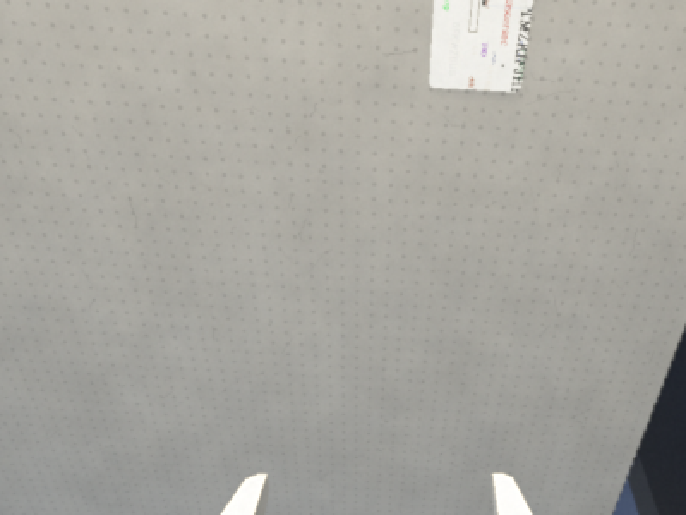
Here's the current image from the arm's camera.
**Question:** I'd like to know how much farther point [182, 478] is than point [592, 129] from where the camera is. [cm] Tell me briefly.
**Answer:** Compared with point [592, 129], point [182, 478] is farther from the lens by 22.2 centimetres.

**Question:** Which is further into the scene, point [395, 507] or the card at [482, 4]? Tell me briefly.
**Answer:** Between point [395, 507] and the card at [482, 4], the object deeper in the scene is point [395, 507].

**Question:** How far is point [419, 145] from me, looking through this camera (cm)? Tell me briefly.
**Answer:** The distance between the lens and point [419, 145] is 40.0 centimetres.

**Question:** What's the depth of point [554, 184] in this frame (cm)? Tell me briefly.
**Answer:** Seen from the camera, point [554, 184] lies at a depth of 40.2 centimetres.

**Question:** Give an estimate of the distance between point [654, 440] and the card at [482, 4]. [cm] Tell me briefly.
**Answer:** As the crow flies, point [654, 440] to the card at [482, 4] is 119.0 centimetres.

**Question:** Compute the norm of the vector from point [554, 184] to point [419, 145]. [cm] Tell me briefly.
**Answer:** In the real scene, point [554, 184] and point [419, 145] are separated by 9.2 centimetres, point to point.

